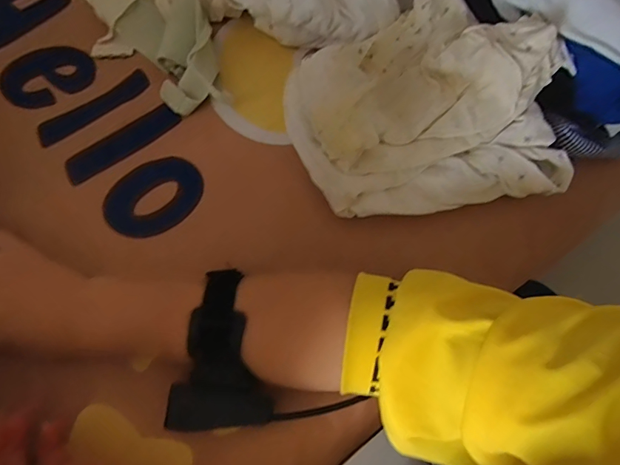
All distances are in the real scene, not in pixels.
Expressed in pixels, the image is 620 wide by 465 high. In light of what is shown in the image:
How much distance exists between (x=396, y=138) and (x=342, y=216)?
0.243 ft

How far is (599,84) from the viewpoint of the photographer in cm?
34.2

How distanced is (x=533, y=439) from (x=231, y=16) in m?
0.443

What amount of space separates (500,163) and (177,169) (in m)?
0.273

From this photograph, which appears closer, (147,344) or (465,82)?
(147,344)

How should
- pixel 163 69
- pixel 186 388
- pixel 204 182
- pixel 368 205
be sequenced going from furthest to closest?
pixel 163 69, pixel 204 182, pixel 368 205, pixel 186 388

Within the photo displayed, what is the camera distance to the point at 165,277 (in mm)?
315

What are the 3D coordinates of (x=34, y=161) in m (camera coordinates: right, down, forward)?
(-0.239, -0.060, 0.385)

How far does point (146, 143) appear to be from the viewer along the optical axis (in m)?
0.402

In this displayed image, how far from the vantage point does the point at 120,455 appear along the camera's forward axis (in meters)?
0.293

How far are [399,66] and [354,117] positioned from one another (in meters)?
0.099

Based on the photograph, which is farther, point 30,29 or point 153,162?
point 30,29

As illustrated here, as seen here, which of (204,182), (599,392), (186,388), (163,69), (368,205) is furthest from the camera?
(163,69)

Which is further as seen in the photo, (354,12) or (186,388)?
(354,12)

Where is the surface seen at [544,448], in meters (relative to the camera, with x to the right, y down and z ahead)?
(0.121, 0.112, 0.212)

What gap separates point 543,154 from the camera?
34.9 cm

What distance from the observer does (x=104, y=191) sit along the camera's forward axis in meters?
0.379

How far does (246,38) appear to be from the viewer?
1.437ft

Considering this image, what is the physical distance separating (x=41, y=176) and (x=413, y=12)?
35.4cm

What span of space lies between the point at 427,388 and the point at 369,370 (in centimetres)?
4.0

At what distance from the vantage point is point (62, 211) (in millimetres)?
364

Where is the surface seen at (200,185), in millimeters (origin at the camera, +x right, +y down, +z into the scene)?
(-94, -40, 378)

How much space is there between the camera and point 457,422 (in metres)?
0.244
